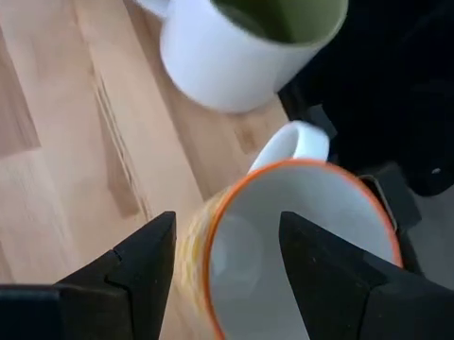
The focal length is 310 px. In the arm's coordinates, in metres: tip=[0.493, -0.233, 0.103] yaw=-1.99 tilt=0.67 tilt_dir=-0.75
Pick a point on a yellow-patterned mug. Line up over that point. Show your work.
Yellow-patterned mug: at (254, 250)
Where the gripper would land: (181, 243)
Offset right in the image ≈ 0.054 m
Offset up in the image ≈ -0.004 m
Image right, in the arm's axes = (cos(yaw), sin(yaw)) = (cos(-1.99), sin(-1.99)) = (-0.407, -0.913)
Image up, in the arm's axes = (-sin(yaw), cos(yaw)) = (0.913, -0.407)
Move = offset right × image right + offset up × image up = 0.054 × (-0.407, -0.913) + (-0.004) × (0.913, -0.407) = (-0.026, -0.048) m
Target = tip + move = (0.493, -0.233) + (-0.026, -0.048) = (0.467, -0.281) m
Length of the move = √((-0.026)² + (-0.048)²) = 0.055 m
Lined up before moving (within 0.02 m)? 0.055 ≥ 0.02, so no
